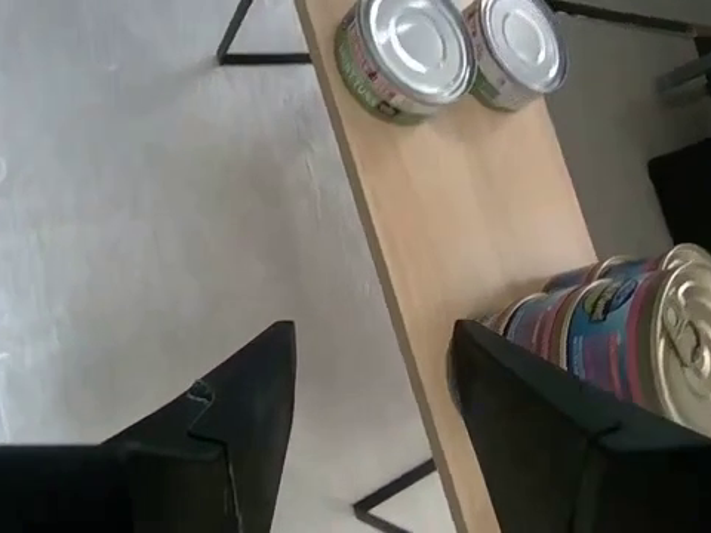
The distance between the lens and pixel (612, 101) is 232 cm.
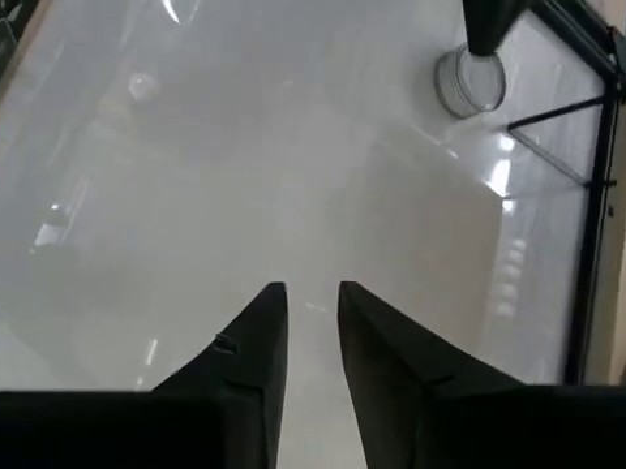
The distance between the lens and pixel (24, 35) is 29 cm.
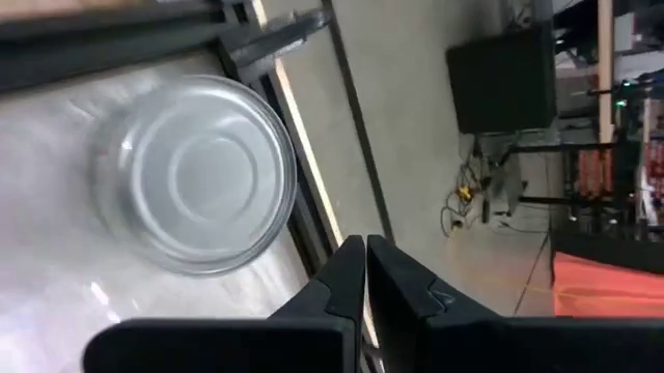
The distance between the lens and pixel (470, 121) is 223 cm.
